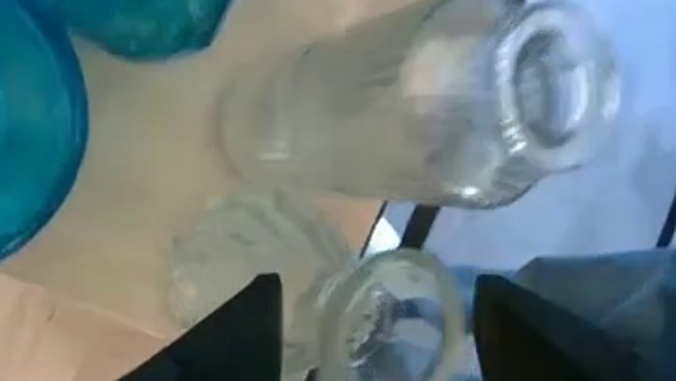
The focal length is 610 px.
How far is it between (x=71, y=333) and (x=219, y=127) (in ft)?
0.614

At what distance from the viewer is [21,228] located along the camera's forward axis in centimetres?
11.4

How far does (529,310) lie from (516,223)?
1611 millimetres

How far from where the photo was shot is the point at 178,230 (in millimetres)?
215

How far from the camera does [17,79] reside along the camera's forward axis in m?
0.110

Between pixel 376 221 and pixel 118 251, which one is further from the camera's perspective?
pixel 376 221

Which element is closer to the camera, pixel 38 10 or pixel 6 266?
pixel 38 10

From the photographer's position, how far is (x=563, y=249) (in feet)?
5.716

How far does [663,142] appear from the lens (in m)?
2.005

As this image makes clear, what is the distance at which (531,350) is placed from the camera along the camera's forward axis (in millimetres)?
83

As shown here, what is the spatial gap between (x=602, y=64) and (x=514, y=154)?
2.6 cm

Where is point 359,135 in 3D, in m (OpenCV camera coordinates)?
(0.006, -0.014, 0.160)

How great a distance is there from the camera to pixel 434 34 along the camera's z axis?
0.135 meters

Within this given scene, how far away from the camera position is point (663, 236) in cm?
204.4

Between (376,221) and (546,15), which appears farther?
(376,221)

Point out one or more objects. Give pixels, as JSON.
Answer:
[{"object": "clear vase", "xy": [389, 335]}]

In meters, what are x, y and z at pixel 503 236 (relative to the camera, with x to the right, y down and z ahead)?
(0.435, 0.121, 1.609)

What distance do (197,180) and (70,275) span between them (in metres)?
0.054
